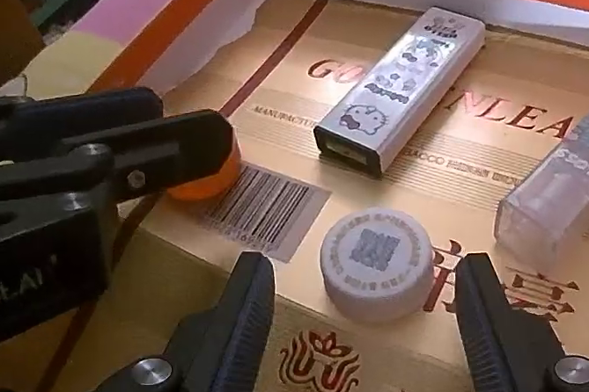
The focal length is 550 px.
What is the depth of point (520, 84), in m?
0.190
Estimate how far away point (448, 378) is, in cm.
12.6
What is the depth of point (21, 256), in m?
0.071
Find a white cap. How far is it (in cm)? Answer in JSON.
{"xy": [376, 256], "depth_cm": 13.6}
